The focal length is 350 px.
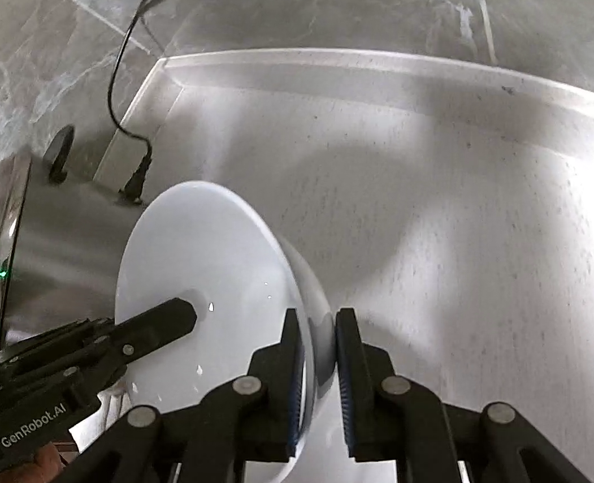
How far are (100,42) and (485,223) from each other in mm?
524

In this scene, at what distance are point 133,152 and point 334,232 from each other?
0.275 m

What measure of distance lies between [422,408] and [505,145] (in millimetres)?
228

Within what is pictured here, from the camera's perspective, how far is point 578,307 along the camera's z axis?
6.55 inches

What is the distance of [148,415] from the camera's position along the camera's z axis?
0.066m

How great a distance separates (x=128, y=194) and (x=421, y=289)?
0.310 meters

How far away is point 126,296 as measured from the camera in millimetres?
164

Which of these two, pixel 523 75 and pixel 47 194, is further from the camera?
pixel 47 194

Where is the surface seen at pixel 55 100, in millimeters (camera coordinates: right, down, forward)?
(-338, -188, 363)

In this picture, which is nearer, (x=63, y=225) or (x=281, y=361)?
(x=281, y=361)

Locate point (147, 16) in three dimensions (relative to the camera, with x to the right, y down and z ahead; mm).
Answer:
(-182, -263, 318)

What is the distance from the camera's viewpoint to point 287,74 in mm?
311

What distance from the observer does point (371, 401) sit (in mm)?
72

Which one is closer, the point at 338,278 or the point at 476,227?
the point at 476,227

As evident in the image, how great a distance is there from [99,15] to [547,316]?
1.979ft

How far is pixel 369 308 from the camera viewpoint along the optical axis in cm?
24.6

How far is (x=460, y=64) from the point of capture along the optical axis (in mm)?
191

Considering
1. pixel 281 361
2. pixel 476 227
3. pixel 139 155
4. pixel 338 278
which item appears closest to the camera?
pixel 281 361

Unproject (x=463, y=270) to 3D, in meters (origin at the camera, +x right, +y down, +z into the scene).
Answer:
(0.114, 0.020, 0.217)

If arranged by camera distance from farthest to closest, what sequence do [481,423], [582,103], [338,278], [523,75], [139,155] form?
[139,155] > [338,278] > [523,75] > [582,103] > [481,423]

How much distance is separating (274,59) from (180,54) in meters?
0.186

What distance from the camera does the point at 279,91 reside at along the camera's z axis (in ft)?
1.169

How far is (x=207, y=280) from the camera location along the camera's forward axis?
0.156 meters
